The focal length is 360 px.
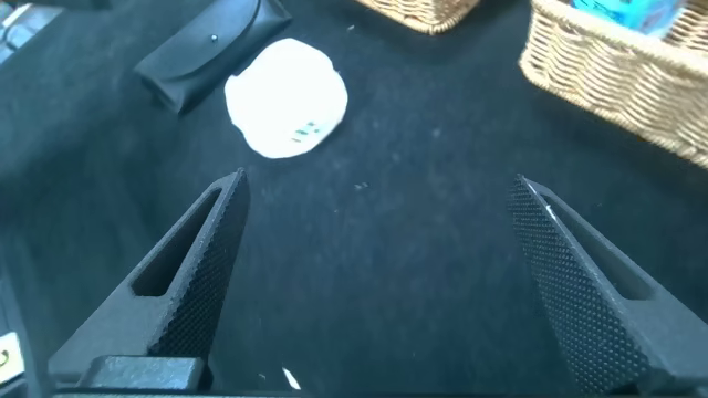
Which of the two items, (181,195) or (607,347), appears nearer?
(607,347)

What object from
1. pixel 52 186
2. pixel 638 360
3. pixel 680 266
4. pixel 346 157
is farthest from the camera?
pixel 52 186

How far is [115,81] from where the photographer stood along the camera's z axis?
446mm

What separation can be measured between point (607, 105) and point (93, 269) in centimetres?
44.6

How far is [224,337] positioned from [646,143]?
324 mm

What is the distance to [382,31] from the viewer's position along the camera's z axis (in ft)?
1.124

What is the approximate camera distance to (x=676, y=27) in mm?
254

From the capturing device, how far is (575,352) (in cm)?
8.8

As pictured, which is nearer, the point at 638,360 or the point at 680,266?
the point at 638,360

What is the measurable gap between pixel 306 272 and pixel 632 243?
212mm

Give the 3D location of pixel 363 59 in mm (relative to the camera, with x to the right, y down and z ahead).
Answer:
(11, -135, 337)

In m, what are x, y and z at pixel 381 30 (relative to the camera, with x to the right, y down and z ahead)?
(0.028, -0.165, 0.343)

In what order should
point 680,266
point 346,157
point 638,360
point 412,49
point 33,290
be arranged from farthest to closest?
point 33,290 > point 412,49 > point 346,157 > point 680,266 > point 638,360

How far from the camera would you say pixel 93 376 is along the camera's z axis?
6.1 cm

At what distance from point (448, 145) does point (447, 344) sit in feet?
0.469

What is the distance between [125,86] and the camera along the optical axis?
1.429 feet

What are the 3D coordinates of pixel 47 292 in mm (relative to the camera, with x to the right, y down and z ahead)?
(-296, 87, 345)

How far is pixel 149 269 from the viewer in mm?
84

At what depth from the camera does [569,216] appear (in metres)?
0.101

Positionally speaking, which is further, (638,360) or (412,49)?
(412,49)

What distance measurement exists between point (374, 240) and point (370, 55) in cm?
18.0

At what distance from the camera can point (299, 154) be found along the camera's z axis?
317 millimetres

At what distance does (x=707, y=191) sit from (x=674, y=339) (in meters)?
0.207
